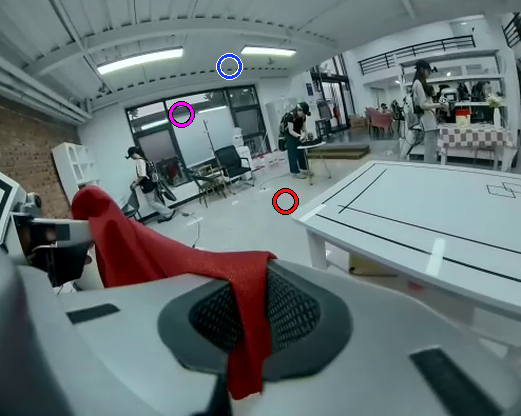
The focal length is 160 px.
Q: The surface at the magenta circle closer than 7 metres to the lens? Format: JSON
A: {"result": true}
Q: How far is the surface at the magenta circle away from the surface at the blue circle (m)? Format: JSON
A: {"result_m": 1.63}
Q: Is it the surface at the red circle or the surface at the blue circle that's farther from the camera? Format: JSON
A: {"result": "surface at the blue circle"}
